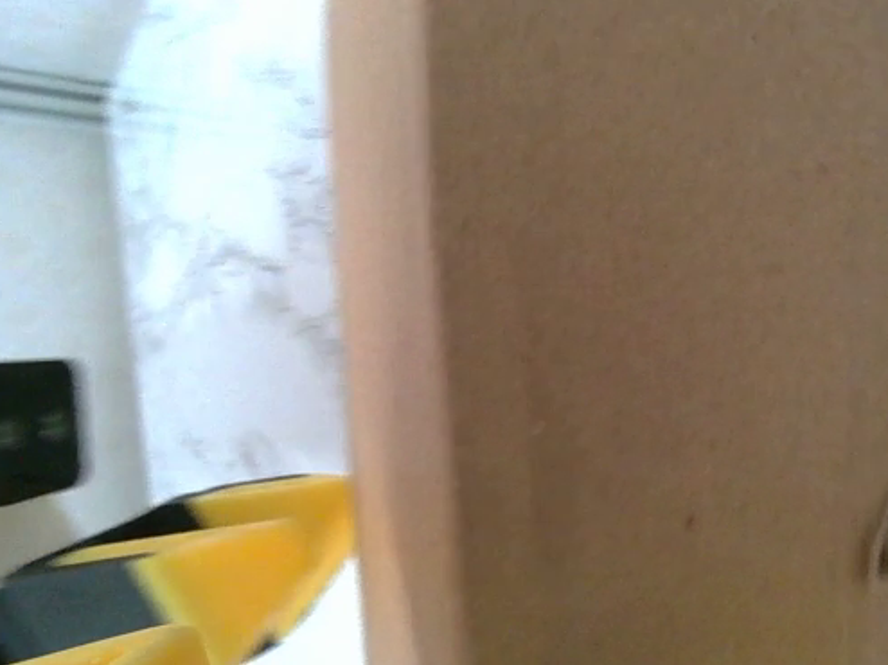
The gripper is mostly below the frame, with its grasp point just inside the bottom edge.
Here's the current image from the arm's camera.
Straight-line range from the fingertips to the cardboard near (621, 168): 64 mm.
